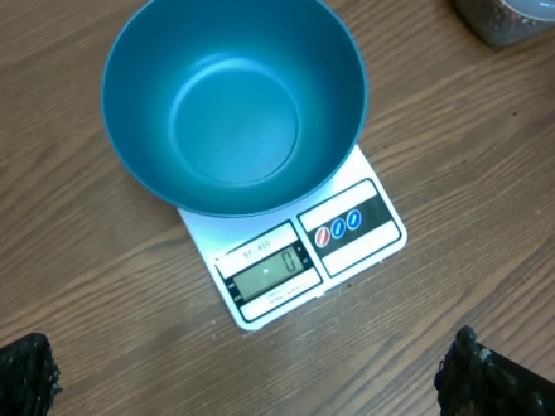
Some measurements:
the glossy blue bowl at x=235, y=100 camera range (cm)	32.7
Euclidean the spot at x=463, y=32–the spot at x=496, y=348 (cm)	28.2
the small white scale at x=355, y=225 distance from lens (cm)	32.7
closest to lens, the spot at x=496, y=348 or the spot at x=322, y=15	spot at x=322, y=15
